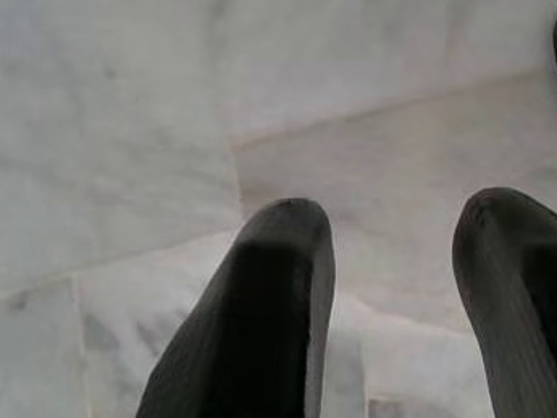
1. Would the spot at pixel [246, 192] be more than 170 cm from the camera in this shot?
no
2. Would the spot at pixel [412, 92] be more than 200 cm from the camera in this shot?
no
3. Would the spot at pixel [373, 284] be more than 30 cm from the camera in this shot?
yes
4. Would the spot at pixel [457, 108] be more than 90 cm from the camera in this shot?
no
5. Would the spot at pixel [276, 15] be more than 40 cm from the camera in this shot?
yes
